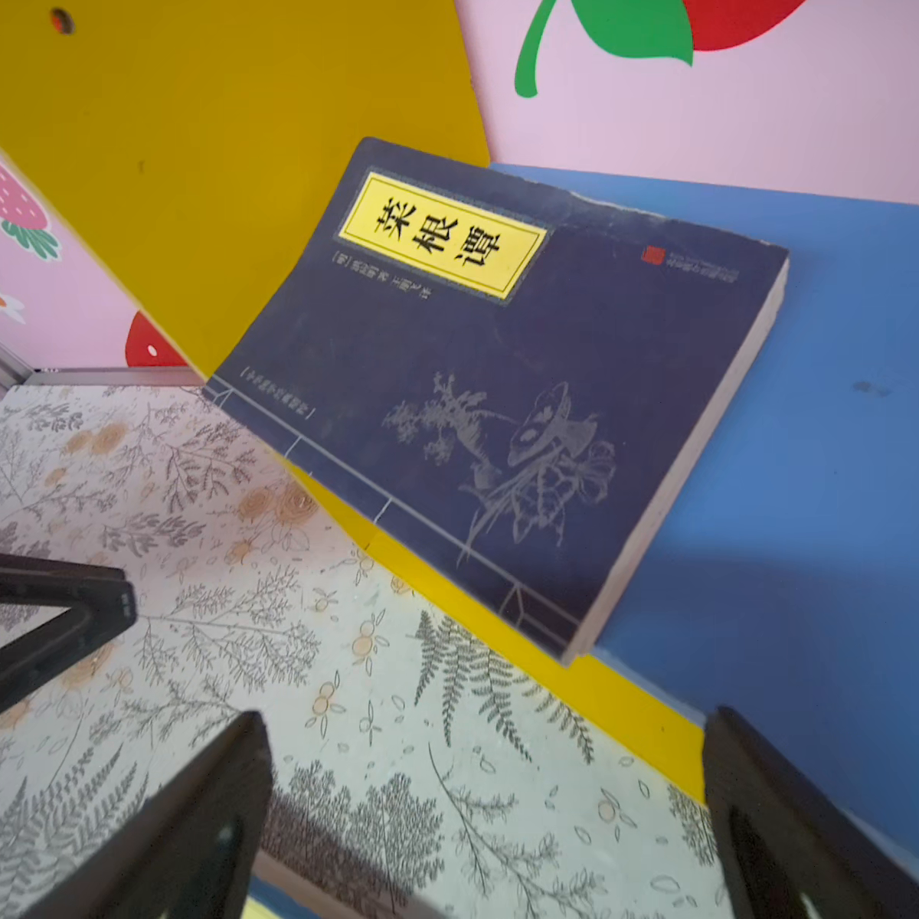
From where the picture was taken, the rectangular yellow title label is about 0.193 meters away.
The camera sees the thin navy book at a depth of 0.172 meters.
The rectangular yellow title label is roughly 0.029 meters across.
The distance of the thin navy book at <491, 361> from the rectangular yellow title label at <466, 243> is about 0.050 meters.
